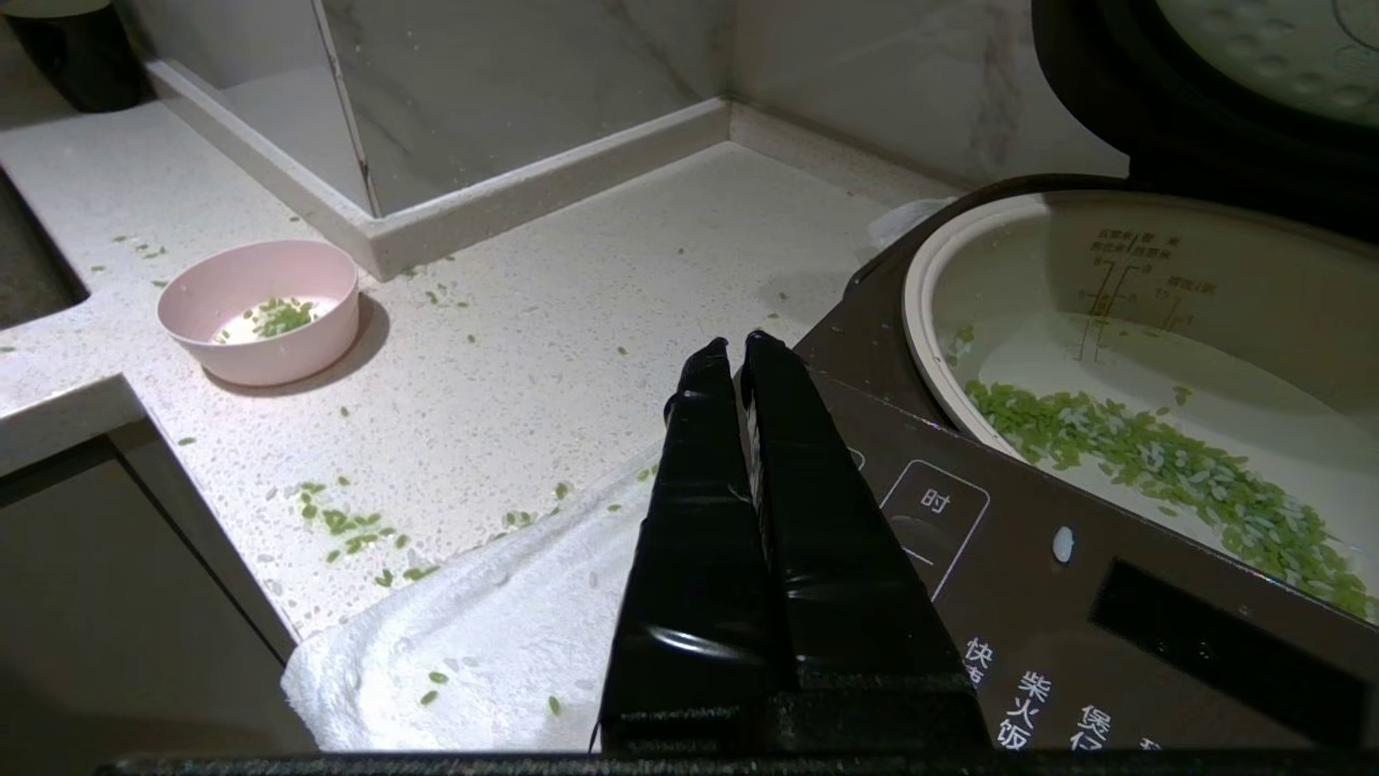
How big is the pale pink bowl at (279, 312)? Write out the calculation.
Physical size ~ 11.9 cm
Edge pixels: (159, 317), (358, 309)
Size in pixels = sqrt((358 - 159)**2 + (317 - 309)**2) = 199 px
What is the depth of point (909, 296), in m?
0.261
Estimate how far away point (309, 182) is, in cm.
55.5
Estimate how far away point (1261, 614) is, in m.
0.130
